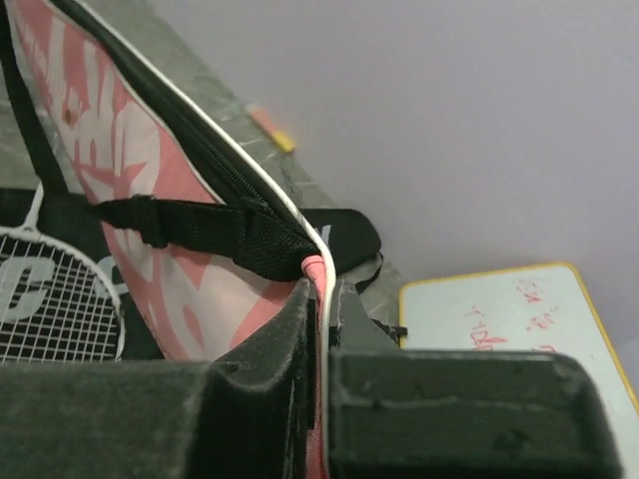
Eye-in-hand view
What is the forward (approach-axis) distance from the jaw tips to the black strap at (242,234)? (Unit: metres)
0.024 metres
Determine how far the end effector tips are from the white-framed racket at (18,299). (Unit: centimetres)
38.2 centimetres
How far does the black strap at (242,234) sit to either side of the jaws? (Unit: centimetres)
left: 3.4 centimetres
